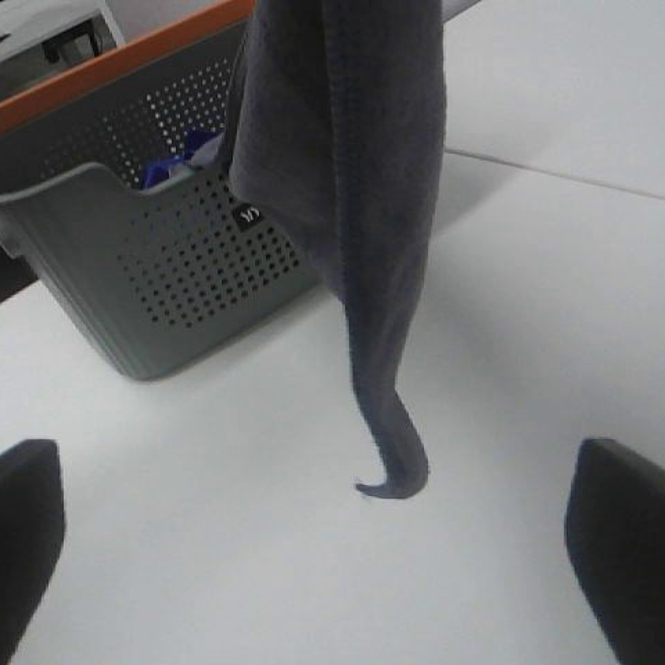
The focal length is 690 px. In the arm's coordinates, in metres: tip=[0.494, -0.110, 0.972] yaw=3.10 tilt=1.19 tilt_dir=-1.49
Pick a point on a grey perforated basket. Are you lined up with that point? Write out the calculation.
Grey perforated basket: at (160, 270)
Spot straight below the gripper: below the image
Offset right in the image ≈ -0.163 m
Offset up in the image ≈ 0.316 m
Image right, in the arm's axes = (cos(yaw), sin(yaw)) = (cos(3.10), sin(3.10)) = (-0.999, 0.042)
Image up, in the arm's axes = (-sin(yaw), cos(yaw)) = (-0.042, -0.999)
Move = offset right × image right + offset up × image up = -0.163 × (-0.999, 0.042) + 0.316 × (-0.042, -0.999) = (0.150, -0.323) m
Target = tip + move = (0.494, -0.110) + (0.150, -0.323) = (0.644, -0.433) m
Length of the move = √(0.150² + (-0.323)²) = 0.356 m
Lined up (within 0.02 m)? 0.356 ≥ 0.02, so no
